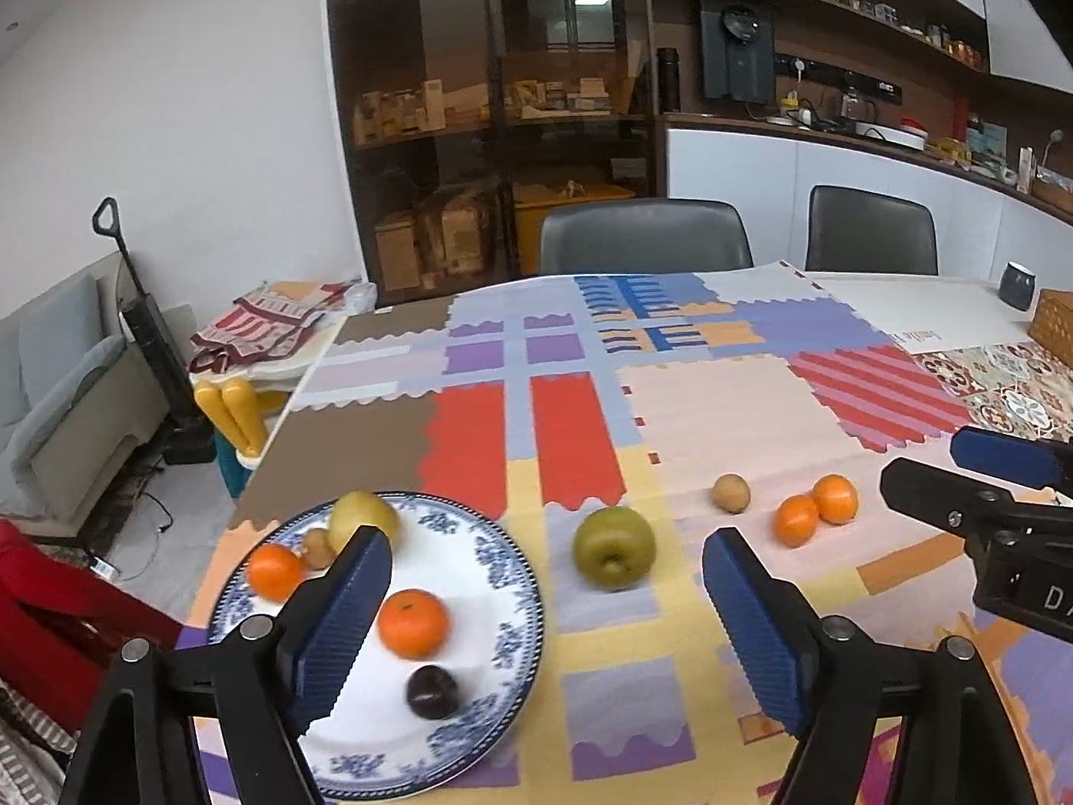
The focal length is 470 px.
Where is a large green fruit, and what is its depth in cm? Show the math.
Position in the image: (614, 542)
Endpoints: (573, 548), (655, 548)
Span in the image = 655 - 573 = 82 px
Real span: about 4.6 cm
Distance = focal length * real span / span in the image = 470 * 4.6 / 82 = 26.4 cm
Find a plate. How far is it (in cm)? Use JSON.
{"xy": [370, 750], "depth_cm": 17.8}
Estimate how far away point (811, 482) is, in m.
0.32
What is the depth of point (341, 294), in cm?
134.6
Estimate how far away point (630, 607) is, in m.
0.25
